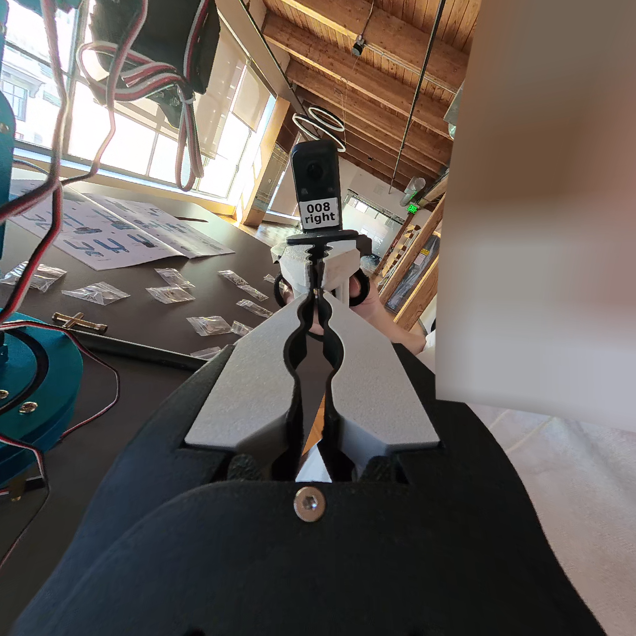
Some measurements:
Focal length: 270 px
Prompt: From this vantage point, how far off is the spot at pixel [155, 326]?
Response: The depth is 34.1 cm.

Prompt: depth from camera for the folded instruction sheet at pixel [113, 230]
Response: 49.0 cm, roughly.

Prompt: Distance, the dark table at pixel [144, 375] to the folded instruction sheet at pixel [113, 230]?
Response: Roughly 36.9 cm in a straight line.

